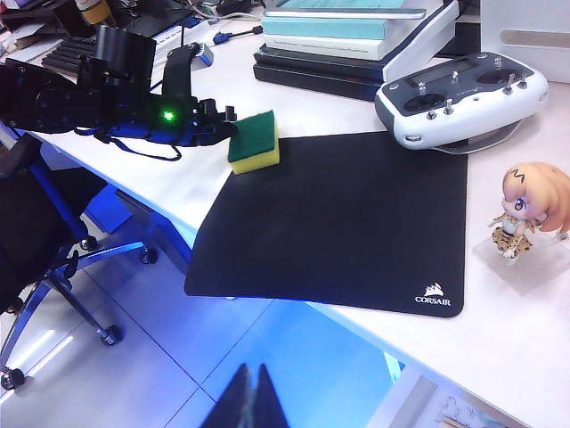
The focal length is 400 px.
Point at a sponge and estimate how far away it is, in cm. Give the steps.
Position in the image: (255, 143)
Edge pixels: (229, 149), (277, 136)
Apparent size = sqrt((277 - 229)^2 + (149 - 136)^2) = 50 px
Physical size: about 7.3 cm
Depth = focal length * physical size / apparent size = 400 * 7.3 / 50 = 58.4 cm
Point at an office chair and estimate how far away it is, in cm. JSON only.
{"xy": [36, 232], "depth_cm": 125.9}
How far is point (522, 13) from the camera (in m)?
0.49
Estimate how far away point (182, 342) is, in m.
1.34
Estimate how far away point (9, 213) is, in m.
1.25
